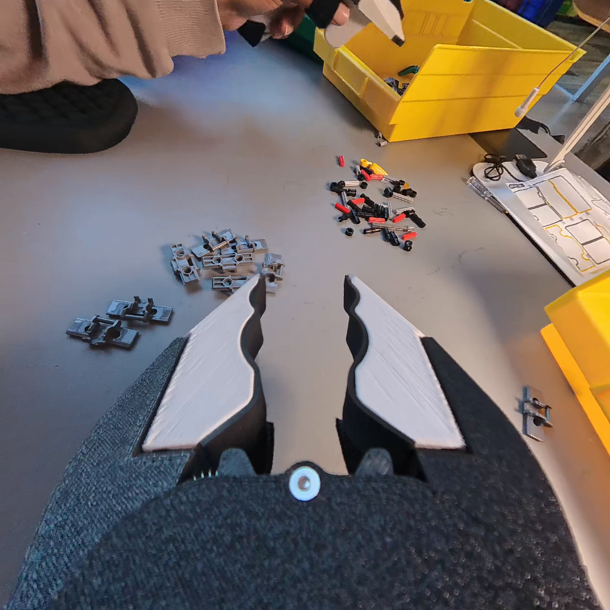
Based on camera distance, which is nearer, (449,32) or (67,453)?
(67,453)

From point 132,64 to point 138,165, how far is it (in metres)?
0.089

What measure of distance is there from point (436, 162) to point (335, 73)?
0.184 m

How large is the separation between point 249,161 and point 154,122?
0.112m

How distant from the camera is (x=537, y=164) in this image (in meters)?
0.381

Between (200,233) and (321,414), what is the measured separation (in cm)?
16.9

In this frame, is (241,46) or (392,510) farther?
(241,46)

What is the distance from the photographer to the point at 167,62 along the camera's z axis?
0.845 feet

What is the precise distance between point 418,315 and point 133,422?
206 millimetres

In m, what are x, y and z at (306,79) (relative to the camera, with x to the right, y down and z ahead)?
(0.003, -0.337, 0.412)

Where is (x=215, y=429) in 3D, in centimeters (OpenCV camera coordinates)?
(-2.1, 2.9, 6.5)

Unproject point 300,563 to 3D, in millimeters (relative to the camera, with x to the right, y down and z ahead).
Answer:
(-1, 39, 42)

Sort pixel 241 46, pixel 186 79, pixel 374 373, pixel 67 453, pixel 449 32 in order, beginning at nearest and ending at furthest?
1. pixel 374 373
2. pixel 67 453
3. pixel 186 79
4. pixel 241 46
5. pixel 449 32

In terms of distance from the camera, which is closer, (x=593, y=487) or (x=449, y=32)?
(x=593, y=487)

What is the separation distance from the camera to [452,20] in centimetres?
45.3

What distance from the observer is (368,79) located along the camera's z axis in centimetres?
32.9

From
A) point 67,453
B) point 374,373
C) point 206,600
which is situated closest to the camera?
point 206,600

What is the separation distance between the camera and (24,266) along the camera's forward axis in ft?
0.618

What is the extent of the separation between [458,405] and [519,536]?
27 mm

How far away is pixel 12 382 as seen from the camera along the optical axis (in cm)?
15.3

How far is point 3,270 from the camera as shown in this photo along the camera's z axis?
0.603 ft

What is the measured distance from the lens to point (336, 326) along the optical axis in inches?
8.07

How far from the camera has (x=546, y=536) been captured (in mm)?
48
